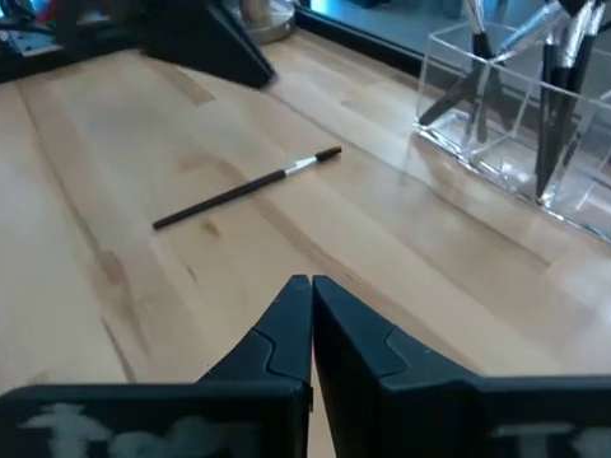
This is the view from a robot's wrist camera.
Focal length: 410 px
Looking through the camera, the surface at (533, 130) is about 0.273 m away.
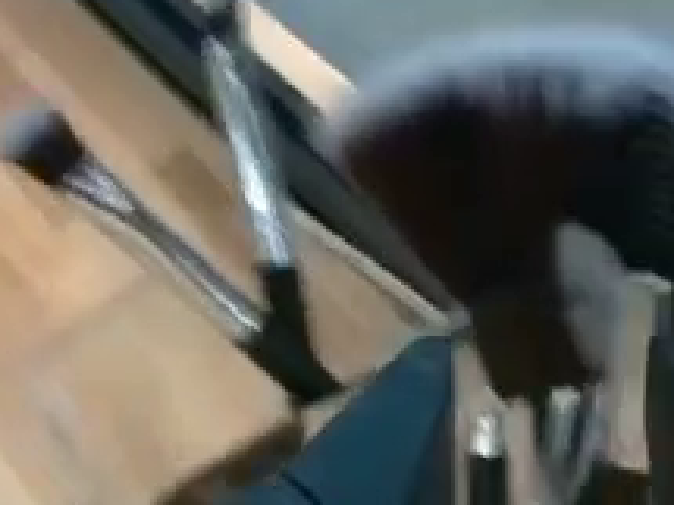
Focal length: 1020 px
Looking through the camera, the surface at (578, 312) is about 0.133 m away.
